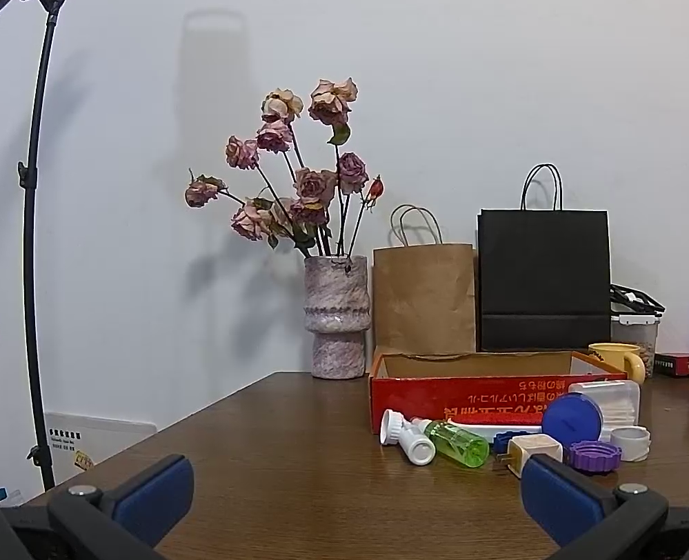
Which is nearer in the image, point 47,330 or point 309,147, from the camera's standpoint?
point 309,147

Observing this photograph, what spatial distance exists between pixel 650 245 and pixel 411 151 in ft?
1.818

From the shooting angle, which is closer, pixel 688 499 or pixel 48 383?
pixel 688 499

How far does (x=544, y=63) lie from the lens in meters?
1.014

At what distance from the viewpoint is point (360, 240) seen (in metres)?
1.092

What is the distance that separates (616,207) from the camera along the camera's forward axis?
3.217ft

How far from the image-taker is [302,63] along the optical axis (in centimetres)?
113.0

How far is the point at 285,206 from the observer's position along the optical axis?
977 mm

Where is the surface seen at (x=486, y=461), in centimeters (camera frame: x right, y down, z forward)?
(14.5, 18.3, 48.7)

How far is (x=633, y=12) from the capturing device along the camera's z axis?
965mm

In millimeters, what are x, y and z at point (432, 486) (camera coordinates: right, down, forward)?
(80, 186, 434)

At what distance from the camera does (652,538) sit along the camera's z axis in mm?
73

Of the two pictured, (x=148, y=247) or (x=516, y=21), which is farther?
(x=148, y=247)

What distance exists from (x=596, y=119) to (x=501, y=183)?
10.57 inches

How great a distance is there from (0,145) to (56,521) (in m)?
1.710

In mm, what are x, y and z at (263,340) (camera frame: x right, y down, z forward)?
(-183, 134, 1142)

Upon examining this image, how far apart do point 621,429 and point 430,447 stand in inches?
8.51

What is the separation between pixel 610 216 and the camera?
983mm

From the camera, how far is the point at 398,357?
82.0 centimetres

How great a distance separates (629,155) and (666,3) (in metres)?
0.451

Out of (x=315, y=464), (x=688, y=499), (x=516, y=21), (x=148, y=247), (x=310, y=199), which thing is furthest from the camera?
(x=148, y=247)

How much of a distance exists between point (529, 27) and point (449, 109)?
0.943 feet

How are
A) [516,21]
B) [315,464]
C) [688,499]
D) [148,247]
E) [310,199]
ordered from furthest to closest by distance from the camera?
[148,247] > [516,21] > [310,199] > [315,464] > [688,499]
